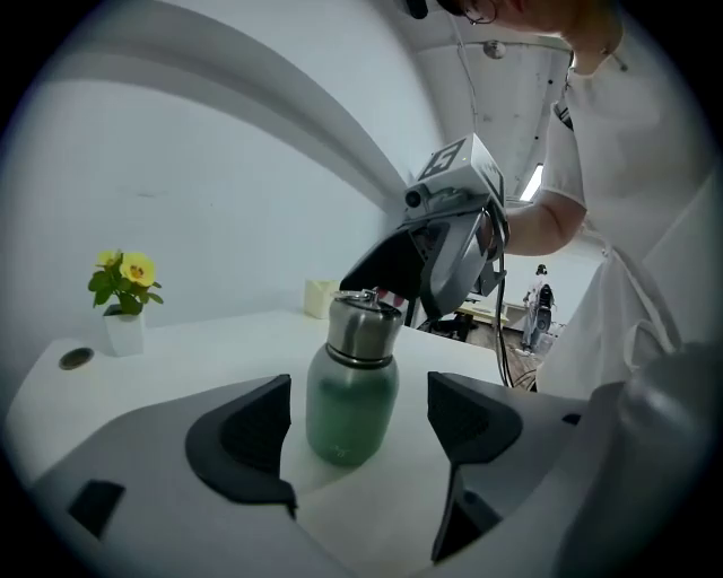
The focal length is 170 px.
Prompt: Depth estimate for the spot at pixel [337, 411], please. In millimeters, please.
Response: It's about 97 millimetres away.

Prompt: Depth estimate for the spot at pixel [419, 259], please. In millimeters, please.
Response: It's about 180 millimetres away.

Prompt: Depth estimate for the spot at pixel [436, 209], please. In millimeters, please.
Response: It's about 149 millimetres away.

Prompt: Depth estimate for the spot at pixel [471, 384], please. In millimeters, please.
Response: It's about 59 millimetres away.

